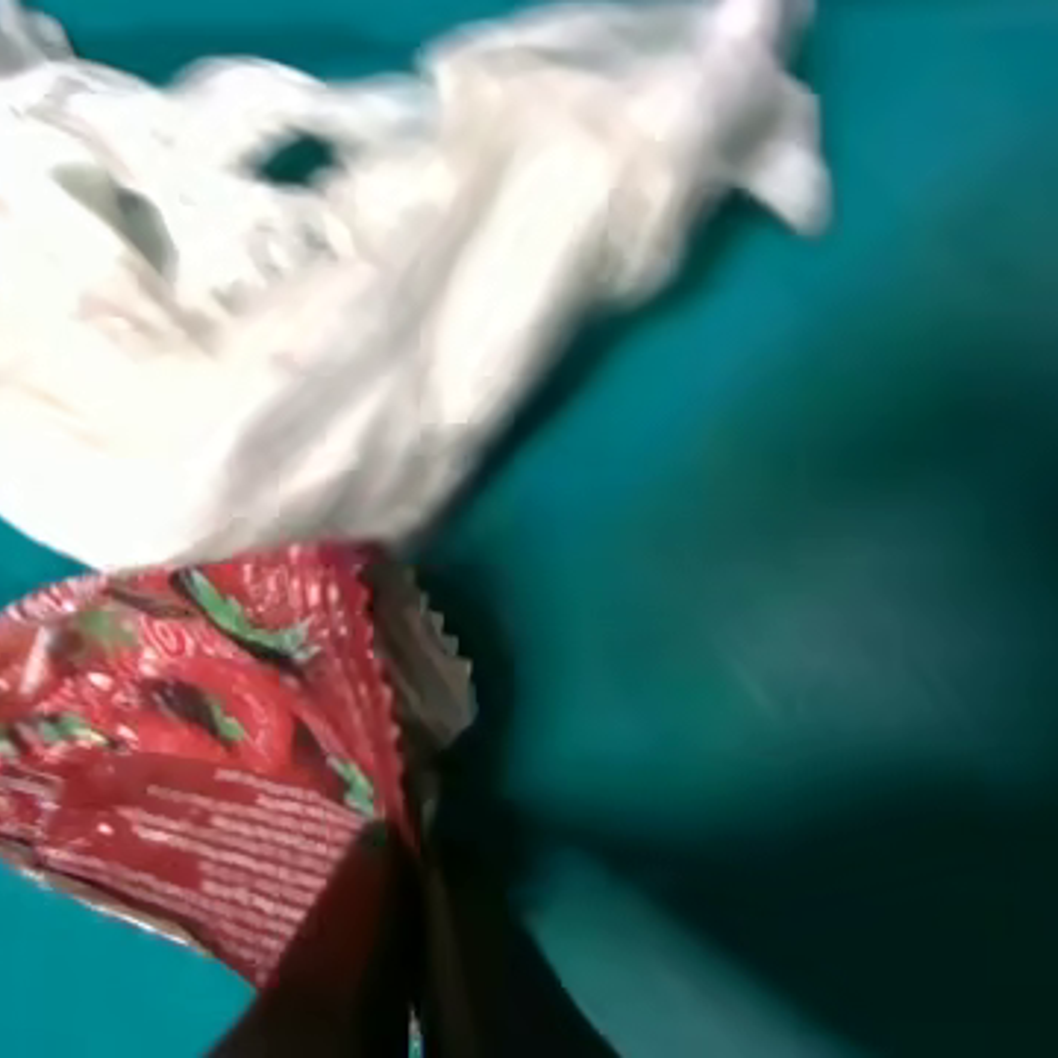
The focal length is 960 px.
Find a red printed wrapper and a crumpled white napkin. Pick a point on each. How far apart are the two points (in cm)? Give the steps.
Red printed wrapper: pixel (142, 739), depth ≈ 11.9 cm
Crumpled white napkin: pixel (307, 327), depth ≈ 9.4 cm
Difference across the image ≈ 5.2 cm
Depth difference = 11.9 - 9.4 = 2.5 cm
Distance = √(difference across the image² + depth difference²) = √(5.2² + 2.5²) = 5.8 cm
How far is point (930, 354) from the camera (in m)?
0.09
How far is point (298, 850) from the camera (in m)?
0.11
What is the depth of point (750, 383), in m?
0.10
